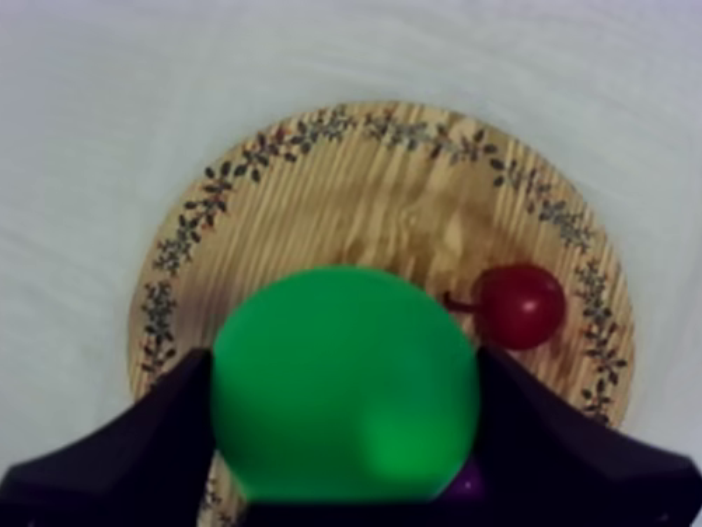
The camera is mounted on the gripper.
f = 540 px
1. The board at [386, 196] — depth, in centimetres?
Estimated at 33.4 cm.
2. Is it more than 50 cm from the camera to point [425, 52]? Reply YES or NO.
NO
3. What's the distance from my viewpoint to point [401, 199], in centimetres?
Estimated at 33.4 cm.
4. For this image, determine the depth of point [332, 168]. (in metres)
I'd say 0.333 m.
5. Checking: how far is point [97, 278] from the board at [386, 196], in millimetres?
It comes to 205 mm.
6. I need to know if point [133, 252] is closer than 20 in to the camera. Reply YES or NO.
YES
